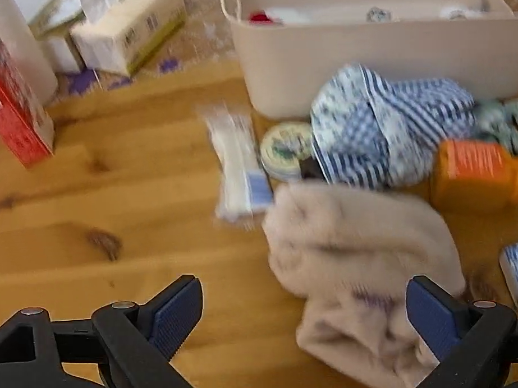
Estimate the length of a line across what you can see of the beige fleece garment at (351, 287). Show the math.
Physical span ≈ 11.4 cm
Edges: (325, 361), (386, 193)
Span in pixels = sqrt((386 - 325)^2 + (361 - 193)^2) = 179 px
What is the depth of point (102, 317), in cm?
8.8
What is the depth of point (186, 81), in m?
0.43
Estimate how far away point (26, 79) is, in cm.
39.2
